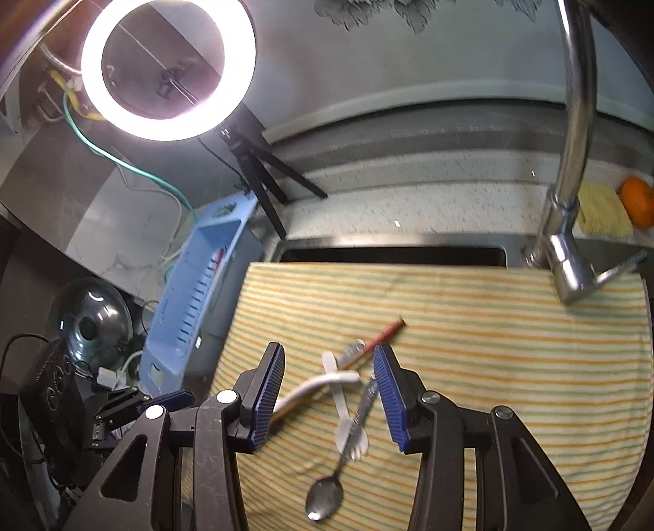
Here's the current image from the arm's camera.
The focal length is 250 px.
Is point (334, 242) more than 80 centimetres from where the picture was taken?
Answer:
no
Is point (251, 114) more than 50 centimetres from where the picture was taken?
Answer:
no
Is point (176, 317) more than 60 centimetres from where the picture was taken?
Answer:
no
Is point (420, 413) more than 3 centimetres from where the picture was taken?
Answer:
yes
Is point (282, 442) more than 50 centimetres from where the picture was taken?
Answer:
no
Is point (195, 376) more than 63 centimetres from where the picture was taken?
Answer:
no
